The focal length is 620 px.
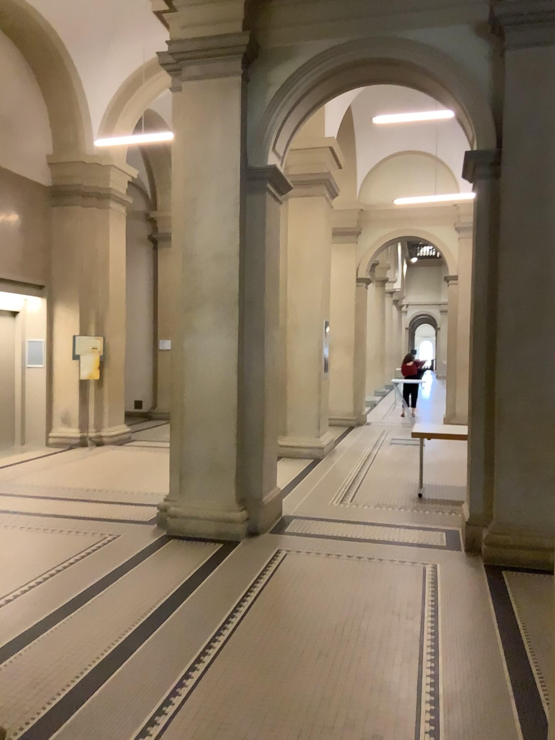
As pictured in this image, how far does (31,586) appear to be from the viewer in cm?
407

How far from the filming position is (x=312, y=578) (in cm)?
433

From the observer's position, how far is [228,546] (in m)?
4.93

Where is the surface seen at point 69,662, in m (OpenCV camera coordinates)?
(-1.05, 1.53, 3.15)

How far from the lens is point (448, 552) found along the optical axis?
4.83 meters

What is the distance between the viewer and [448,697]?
9.48ft

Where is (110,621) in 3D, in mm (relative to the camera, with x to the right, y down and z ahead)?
(-975, 1520, 3615)

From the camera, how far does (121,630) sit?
351 centimetres

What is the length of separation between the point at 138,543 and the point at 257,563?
3.39 feet

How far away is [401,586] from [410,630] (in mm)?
628

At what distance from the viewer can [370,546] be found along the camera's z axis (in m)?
4.92

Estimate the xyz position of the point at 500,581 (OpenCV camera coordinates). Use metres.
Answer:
(1.55, 1.52, 4.27)

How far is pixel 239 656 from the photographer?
10.6 feet

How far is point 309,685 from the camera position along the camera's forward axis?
2959mm
